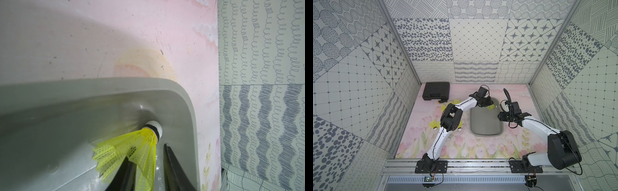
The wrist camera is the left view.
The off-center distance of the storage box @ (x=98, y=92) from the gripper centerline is 2.4 cm to the left.
